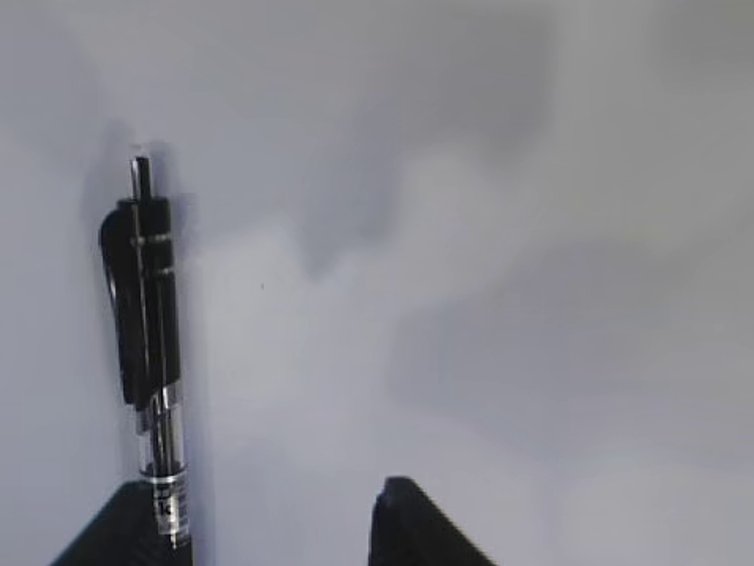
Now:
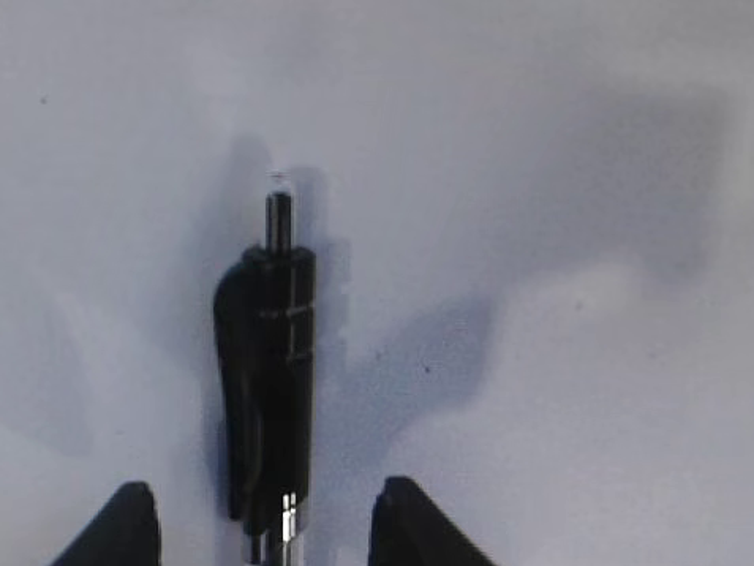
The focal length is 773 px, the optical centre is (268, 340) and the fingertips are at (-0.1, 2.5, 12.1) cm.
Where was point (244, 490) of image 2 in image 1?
[132, 378]
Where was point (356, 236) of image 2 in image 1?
[202, 188]
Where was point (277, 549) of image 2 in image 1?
[159, 417]
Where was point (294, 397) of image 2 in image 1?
[160, 299]
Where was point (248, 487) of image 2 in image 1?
[136, 375]
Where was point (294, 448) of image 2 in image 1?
[164, 337]
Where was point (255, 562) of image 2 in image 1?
[145, 431]
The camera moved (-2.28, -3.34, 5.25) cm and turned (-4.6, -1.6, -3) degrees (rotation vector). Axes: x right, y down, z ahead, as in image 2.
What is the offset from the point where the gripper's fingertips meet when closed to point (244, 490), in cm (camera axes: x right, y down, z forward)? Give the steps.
Same point in image 1: (132, 378)
Lens distortion: small
With the camera's turn undone = (132, 378) rotated by (4.6, 1.6, 3) degrees = (154, 309)
Shift in y = 309 − 490 = -181 px
Pixels from centre = 309 − 340 = -31 px
Depth = (focal length × move down − pixels from centre × move ahead) ÷ shift = (773 × (-3.34) − (-31) × 5.25) ÷ (-181) = (-2581.82 − (-162.75)) ÷ (-181) = -2419.07 ÷ (-181) = 13.4 cm
Right of the camera = (x − centre x) × depth ÷ focal length = (244 − 268) × 13.4 ÷ 773 = -0.4 cm
Down from the camera = (y − centre y) × depth ÷ focal length = (490 − 340) × 13.4 ÷ 773 = 2.6 cm
From the fingertips = (right, down, depth) − fingertips = (-0.4, 2.6, 13.4) − (-0.1, 2.5, 12.1) = (-0.3, 0.1, 1.3) cm
Is that point where the fingertips would close? maybe
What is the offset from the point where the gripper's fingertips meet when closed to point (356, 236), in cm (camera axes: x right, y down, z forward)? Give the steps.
Same point in image 1: (202, 188)
Lens distortion: small
With the camera's turn undone = (202, 188) rotated by (4.6, 1.6, 3) degrees = (232, 120)
Shift in x = 232 − 356 = -124 px
Pixels from centre = 232 − 268 = -36 px
Depth = (focal length × move right − pixels from centre × move ahead) ÷ shift = (773 × (-2.28) − (-36) × 5.25) ÷ (-124) = (-1762.44 − (-189)) ÷ (-124) = -1573.44 ÷ (-124) = 12.7 cm
Right of the camera = (x − centre x) × depth ÷ focal length = (356 − 268) × 12.7 ÷ 773 = 1.4 cm
Down from the camera = (y − centre y) × depth ÷ focal length = (236 − 340) × 12.7 ÷ 773 = -1.7 cm
From the fingertips = (right, down, depth) − fingertips = (1.4, -1.7, 12.7) − (-0.1, 2.5, 12.1) = (1.5, -4.2, 0.6) cm
Is that point where the fingertips would close? no
